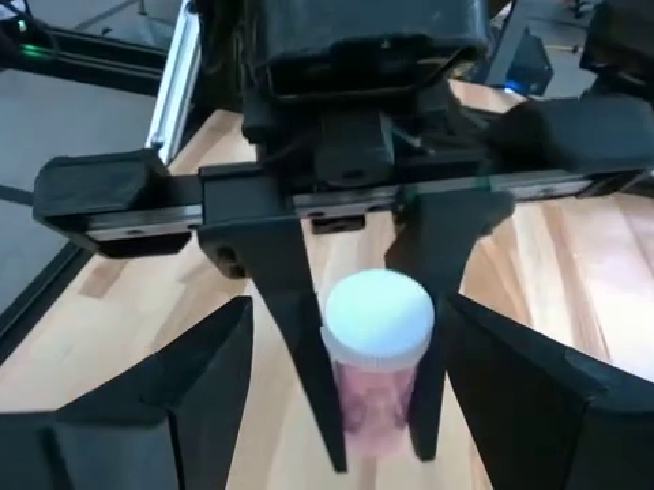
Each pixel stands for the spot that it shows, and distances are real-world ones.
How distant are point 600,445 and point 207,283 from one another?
0.23 m

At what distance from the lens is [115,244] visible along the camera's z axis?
152 mm

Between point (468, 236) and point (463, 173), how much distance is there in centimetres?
2.3

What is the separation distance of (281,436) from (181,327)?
0.266 ft

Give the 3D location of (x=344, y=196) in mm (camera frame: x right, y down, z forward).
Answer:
(5, -15, 137)

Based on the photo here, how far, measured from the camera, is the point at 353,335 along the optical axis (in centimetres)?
11.5

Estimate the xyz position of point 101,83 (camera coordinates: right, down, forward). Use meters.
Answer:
(-0.229, -0.164, 0.441)

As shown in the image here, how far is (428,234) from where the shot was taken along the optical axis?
4.89 inches

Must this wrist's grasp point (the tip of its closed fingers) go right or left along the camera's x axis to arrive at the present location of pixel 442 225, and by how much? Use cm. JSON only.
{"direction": "right", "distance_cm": 2.4}

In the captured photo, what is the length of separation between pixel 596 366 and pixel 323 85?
7.8cm

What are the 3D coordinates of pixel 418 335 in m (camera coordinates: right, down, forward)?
(0.023, 0.023, 0.112)

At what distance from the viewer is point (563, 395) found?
64 millimetres

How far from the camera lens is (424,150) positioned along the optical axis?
0.439 ft

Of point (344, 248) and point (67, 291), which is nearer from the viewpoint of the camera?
point (67, 291)

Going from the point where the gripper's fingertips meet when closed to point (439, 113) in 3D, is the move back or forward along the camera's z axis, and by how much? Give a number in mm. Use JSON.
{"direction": "forward", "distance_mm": 19}

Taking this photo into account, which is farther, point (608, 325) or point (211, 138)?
point (211, 138)

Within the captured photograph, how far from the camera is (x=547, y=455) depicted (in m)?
0.07

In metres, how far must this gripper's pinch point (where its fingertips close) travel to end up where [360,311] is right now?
0.01

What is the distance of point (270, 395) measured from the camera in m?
0.22

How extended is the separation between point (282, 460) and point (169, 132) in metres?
0.26

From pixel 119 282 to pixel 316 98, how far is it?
0.639 feet

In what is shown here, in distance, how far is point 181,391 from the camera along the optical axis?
61mm

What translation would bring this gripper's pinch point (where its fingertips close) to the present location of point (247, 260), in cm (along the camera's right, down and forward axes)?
(-2.9, -1.4, 1.0)

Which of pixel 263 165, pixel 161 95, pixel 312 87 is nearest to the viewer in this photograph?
pixel 312 87

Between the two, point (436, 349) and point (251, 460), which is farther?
point (251, 460)

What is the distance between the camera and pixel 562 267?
31.7 centimetres

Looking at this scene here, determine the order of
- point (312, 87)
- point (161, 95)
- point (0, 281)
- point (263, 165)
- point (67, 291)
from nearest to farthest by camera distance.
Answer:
point (312, 87) < point (263, 165) < point (67, 291) < point (0, 281) < point (161, 95)
